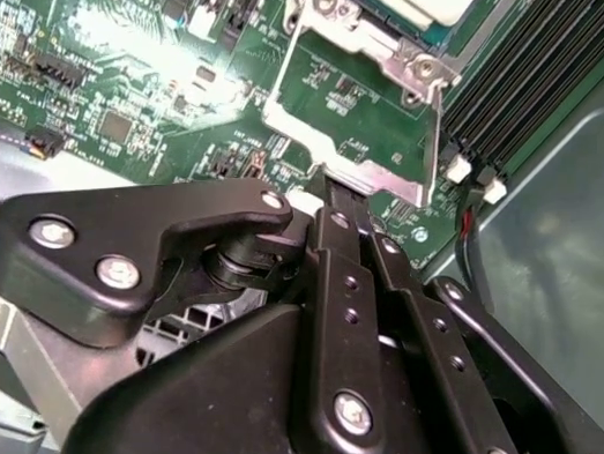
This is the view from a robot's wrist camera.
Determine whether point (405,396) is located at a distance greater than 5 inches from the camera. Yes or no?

no

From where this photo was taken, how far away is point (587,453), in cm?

8.5 centimeters

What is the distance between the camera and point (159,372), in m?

0.063 meters

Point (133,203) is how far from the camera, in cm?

8.8 centimeters

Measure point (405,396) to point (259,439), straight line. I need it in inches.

1.3 inches

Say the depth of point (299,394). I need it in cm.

6.7 centimeters

